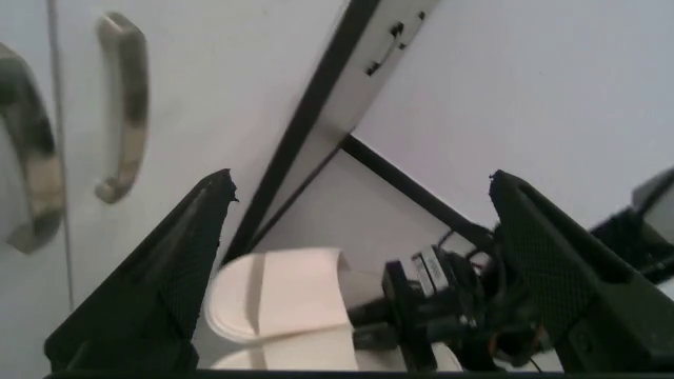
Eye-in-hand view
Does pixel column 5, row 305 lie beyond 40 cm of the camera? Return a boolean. False
